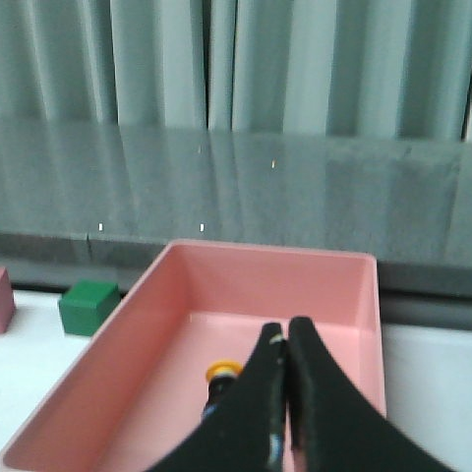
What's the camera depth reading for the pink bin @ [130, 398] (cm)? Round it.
Roughly 46cm
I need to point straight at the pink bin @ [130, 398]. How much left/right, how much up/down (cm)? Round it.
Left 15cm; down 24cm
